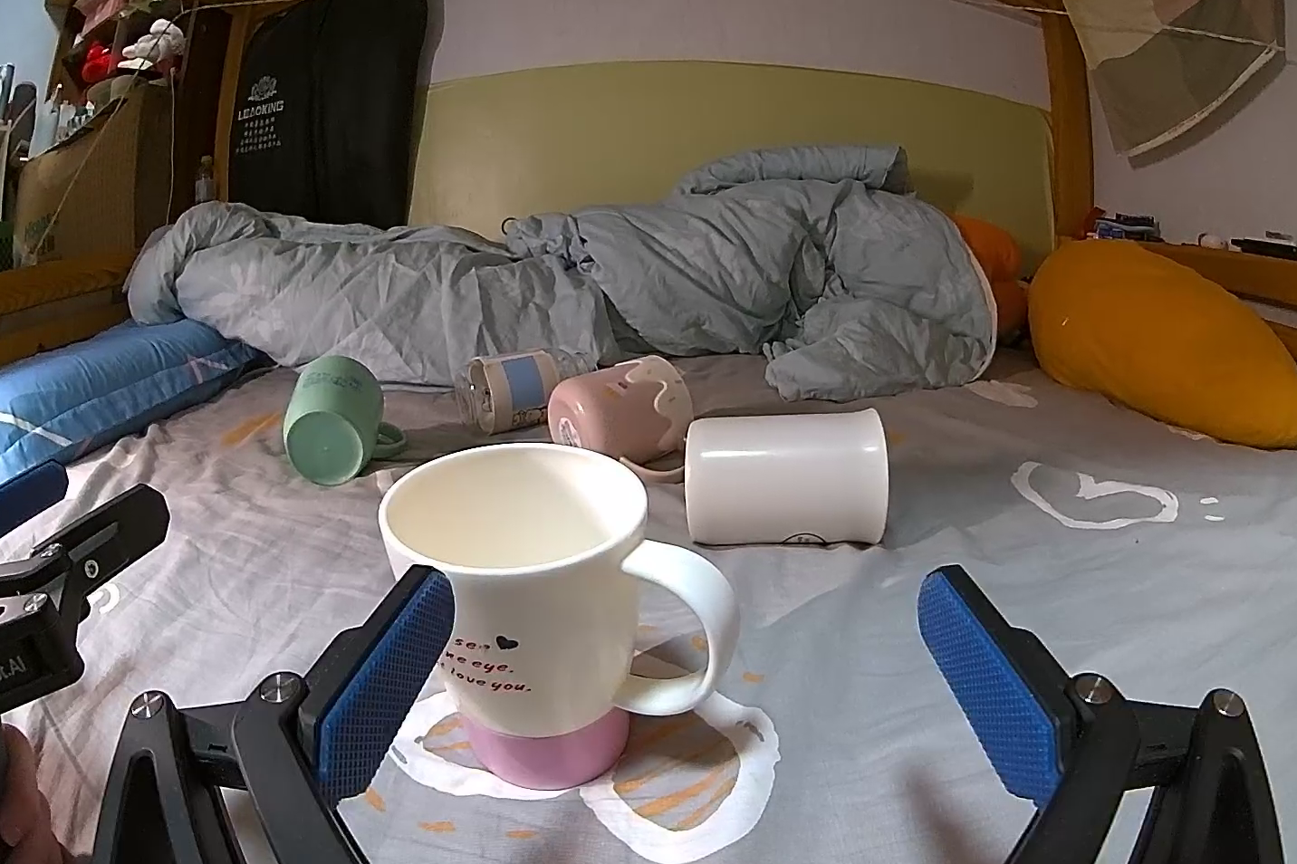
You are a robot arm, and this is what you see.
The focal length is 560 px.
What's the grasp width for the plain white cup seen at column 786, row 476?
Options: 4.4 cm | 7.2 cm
7.2 cm
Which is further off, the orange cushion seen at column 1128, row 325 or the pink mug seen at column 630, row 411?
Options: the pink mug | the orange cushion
the orange cushion
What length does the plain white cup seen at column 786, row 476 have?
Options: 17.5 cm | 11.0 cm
11.0 cm
